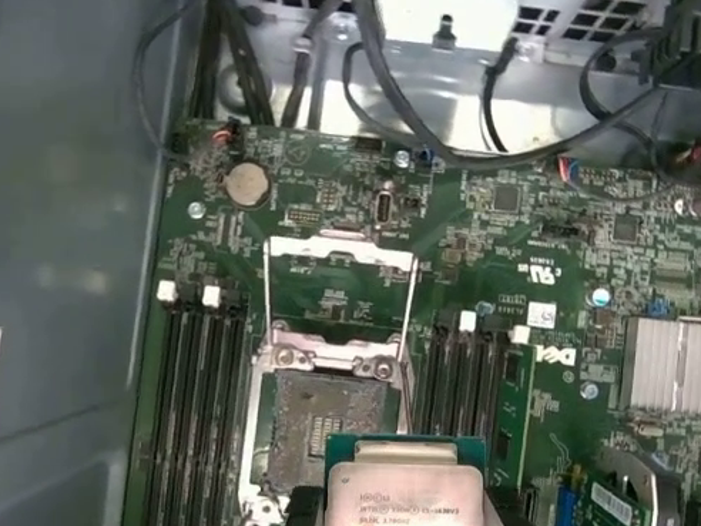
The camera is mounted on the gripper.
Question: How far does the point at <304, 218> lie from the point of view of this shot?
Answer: That's 27.1 cm.

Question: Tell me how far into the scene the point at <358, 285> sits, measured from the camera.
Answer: About 26.7 cm from the camera.

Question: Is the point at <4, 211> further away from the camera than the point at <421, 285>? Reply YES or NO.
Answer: NO.

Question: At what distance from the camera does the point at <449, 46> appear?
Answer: Maybe 19.3 cm.

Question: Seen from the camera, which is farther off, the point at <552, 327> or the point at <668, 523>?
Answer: The point at <552, 327> is the farther one.

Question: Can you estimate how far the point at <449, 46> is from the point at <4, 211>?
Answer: 14.6 cm or so.

